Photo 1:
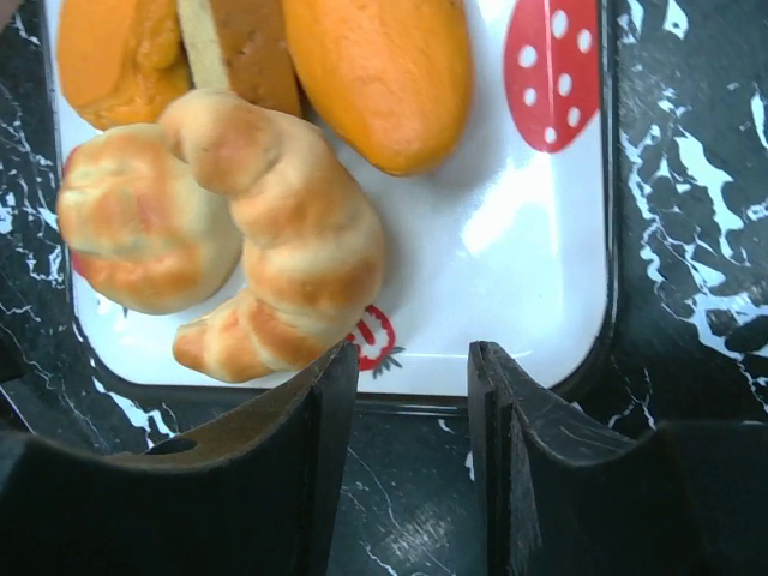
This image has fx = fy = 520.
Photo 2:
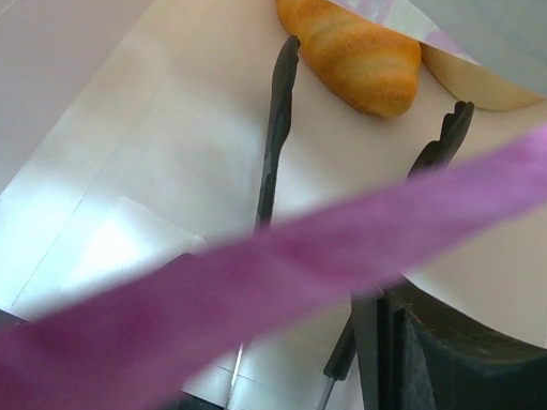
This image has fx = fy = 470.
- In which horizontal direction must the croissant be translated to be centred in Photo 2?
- Left
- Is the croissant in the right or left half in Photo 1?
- Left
